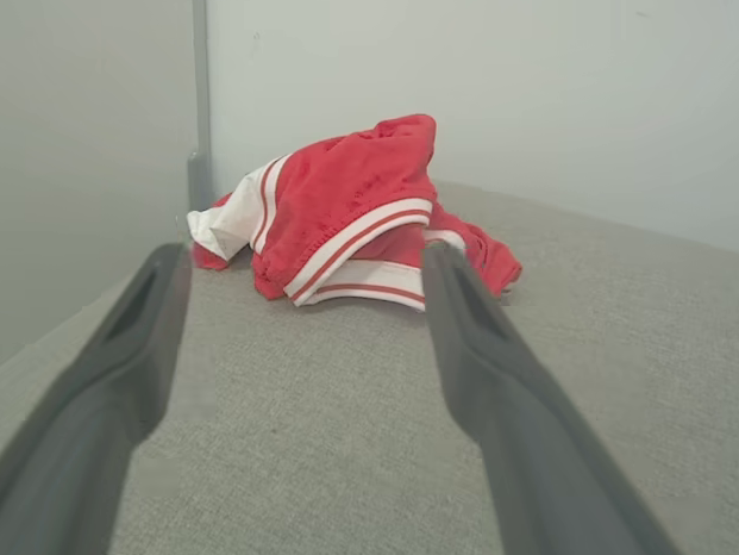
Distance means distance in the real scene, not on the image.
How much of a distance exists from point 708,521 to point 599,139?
52.3cm

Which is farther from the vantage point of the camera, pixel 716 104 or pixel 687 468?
pixel 716 104

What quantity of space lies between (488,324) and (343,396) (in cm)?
24.1

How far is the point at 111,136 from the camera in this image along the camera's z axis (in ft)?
2.542

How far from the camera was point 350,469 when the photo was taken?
27.9 centimetres

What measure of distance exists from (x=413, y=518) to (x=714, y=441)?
15.6 cm

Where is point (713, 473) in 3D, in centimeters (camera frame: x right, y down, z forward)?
(15.8, 9.0, 28.5)

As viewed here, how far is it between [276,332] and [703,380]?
0.244 meters

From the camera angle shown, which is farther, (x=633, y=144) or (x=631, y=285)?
(x=633, y=144)

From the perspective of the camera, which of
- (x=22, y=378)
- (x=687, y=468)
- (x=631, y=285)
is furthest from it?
(x=631, y=285)

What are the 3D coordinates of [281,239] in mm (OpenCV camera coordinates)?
(-55, -24, 360)

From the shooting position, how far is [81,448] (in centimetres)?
6.7

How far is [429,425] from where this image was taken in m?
0.302

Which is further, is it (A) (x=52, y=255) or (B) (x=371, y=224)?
(A) (x=52, y=255)

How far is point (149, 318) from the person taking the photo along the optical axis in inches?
3.31

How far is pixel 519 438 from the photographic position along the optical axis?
0.071m

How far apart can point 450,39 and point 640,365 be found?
51.3 centimetres

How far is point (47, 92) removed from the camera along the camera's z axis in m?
0.661

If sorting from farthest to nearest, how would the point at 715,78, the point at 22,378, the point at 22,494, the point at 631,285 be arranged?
the point at 715,78, the point at 631,285, the point at 22,378, the point at 22,494

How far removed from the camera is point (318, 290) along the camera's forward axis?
0.375 meters

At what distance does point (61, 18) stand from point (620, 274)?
0.665 m

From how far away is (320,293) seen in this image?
1.230 ft

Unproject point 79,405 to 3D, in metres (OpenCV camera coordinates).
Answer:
(-0.036, 0.016, 0.071)
